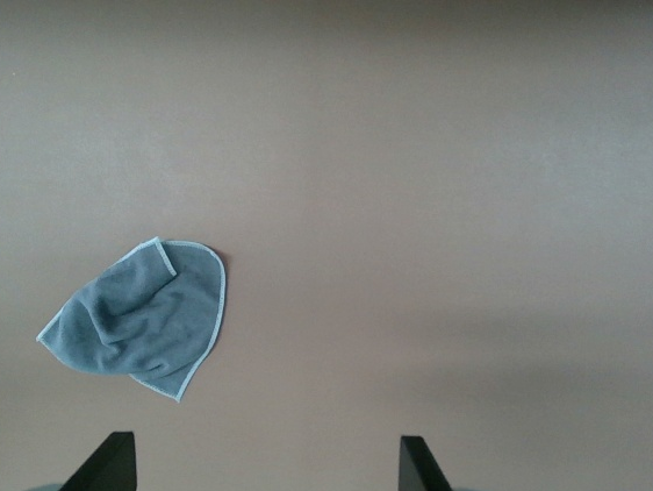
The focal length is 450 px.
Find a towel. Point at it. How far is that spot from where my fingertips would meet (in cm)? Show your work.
Where the fingertips would meet: pixel (271, 445), depth ≈ 16.4 cm
Towel: pixel (144, 320), depth ≈ 58.5 cm
Ahead = object depth - fingertip depth = 58.5 - 16.4 = 42.1 cm
Right of the fingertips ≈ -19.4 cm
Down from the fingertips ≈ -0.8 cm
Distance = √(ahead² + right² + down²) = √(42.1² + (-19.4)² + (-0.8)²) = 46.4 cm
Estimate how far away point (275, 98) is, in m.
0.555
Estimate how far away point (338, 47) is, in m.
0.544
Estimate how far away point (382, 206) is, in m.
0.564
